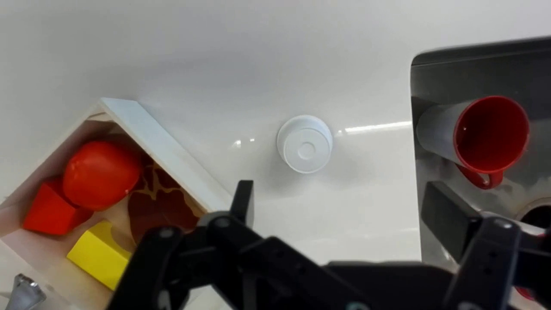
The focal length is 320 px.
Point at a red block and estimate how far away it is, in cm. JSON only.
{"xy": [54, 215], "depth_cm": 25.4}
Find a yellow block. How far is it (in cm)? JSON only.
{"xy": [98, 255], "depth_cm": 26.9}
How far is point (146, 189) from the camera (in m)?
0.283
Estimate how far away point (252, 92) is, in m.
0.287
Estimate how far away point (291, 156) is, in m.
0.247
